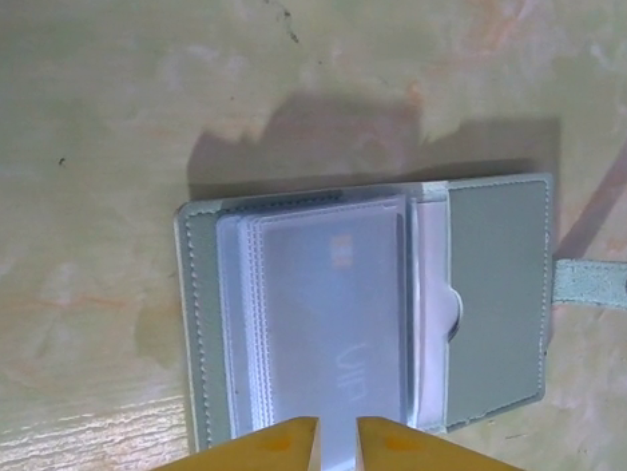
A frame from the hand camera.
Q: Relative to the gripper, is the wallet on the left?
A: Nope
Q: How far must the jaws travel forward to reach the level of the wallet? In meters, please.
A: ~0.084 m
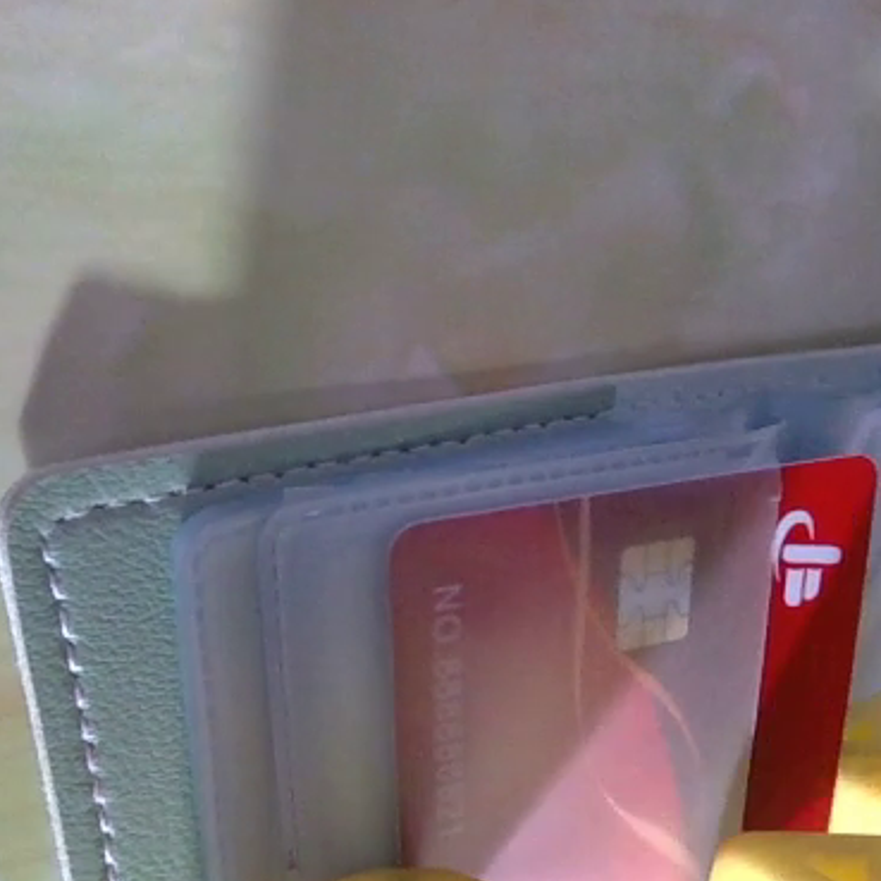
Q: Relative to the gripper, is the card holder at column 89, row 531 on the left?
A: Yep
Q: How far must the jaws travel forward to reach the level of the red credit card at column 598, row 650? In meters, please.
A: ~0.010 m
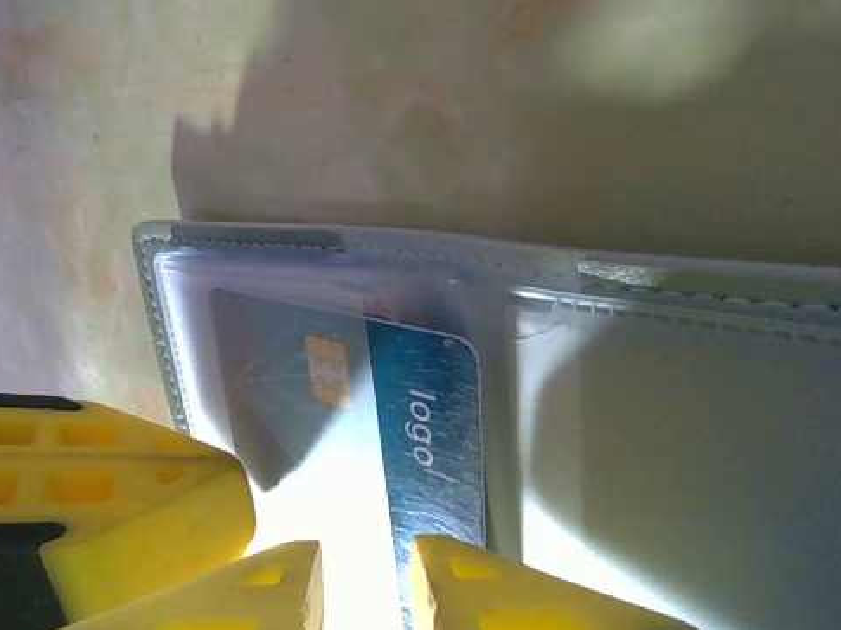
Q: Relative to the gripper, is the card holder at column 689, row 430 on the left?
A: Nope
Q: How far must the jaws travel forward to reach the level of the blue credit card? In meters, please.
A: ~0.030 m
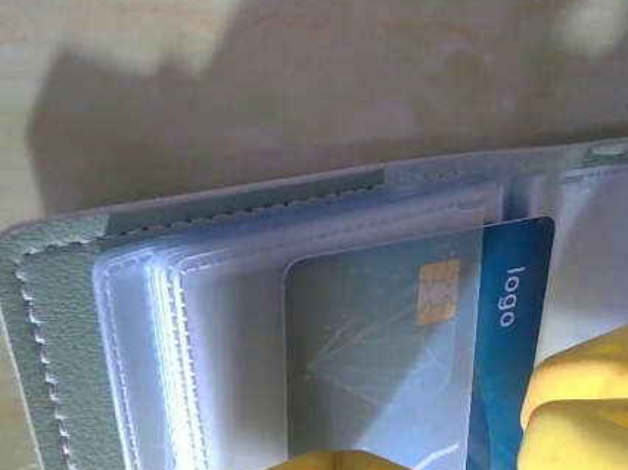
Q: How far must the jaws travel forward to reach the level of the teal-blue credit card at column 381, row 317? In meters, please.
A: ~0.007 m
